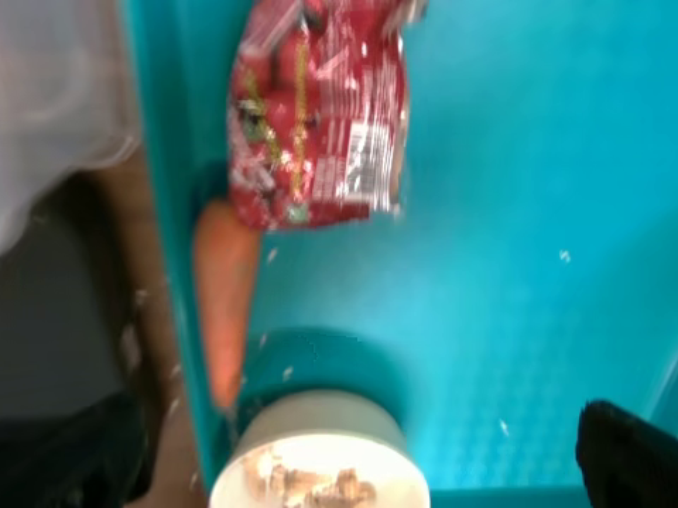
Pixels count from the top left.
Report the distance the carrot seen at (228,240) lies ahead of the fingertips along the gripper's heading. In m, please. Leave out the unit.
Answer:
0.109
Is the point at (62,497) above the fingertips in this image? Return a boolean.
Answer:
false
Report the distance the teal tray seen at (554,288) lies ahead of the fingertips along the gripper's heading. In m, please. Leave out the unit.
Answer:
0.143
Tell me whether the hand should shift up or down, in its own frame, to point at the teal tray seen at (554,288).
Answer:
down
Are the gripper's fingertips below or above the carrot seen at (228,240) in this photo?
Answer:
below
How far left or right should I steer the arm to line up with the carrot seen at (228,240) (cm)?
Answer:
left by 5.7
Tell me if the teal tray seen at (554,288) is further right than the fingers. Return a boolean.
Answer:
true
